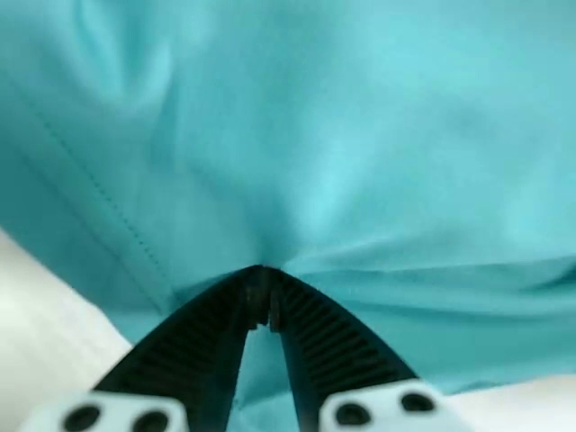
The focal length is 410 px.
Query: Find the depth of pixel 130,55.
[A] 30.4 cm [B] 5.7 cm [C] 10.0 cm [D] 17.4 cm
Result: [C] 10.0 cm
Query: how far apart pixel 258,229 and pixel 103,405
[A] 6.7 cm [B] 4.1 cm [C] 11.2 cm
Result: [A] 6.7 cm
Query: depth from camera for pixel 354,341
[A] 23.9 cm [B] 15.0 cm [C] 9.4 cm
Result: [C] 9.4 cm
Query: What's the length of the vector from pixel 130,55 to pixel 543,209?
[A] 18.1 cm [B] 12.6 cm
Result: [B] 12.6 cm
